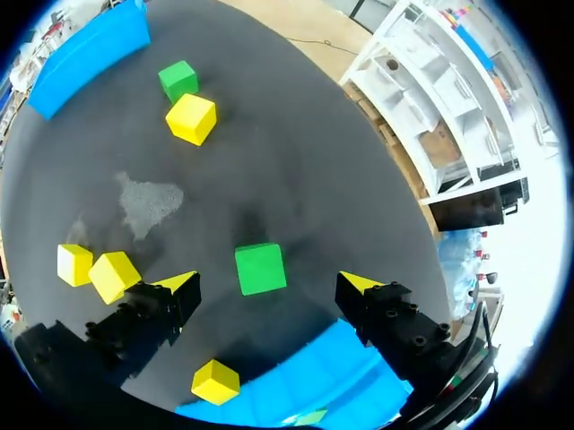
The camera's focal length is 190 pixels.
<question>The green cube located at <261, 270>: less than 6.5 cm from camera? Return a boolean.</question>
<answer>false</answer>
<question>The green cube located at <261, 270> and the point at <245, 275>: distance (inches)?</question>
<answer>Just about 0.4 in.</answer>
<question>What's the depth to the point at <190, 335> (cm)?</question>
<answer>Somewhere near 12.3 cm.</answer>
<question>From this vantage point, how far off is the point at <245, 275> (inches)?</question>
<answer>I'd say 4.5 in.</answer>
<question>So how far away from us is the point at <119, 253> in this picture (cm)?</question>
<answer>It's roughly 11.3 cm from the lens.</answer>
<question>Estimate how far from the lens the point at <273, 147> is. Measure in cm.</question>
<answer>Depth: 16.2 cm.</answer>
